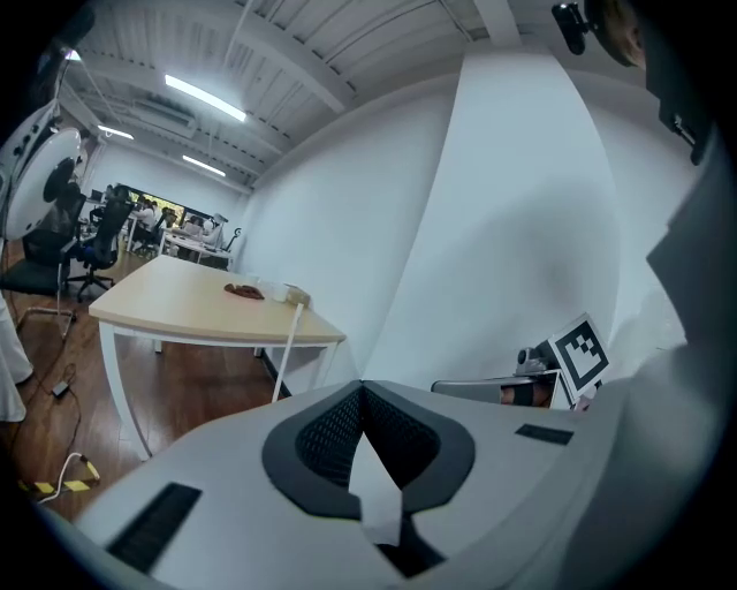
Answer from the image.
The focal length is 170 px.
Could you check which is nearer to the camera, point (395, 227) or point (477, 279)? I'd say point (477, 279).
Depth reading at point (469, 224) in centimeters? I'd say 39.2 centimeters.
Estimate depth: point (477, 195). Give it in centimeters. Estimated at 38.7 centimeters.
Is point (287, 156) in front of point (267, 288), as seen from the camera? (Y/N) N
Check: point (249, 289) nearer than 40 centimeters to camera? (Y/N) N
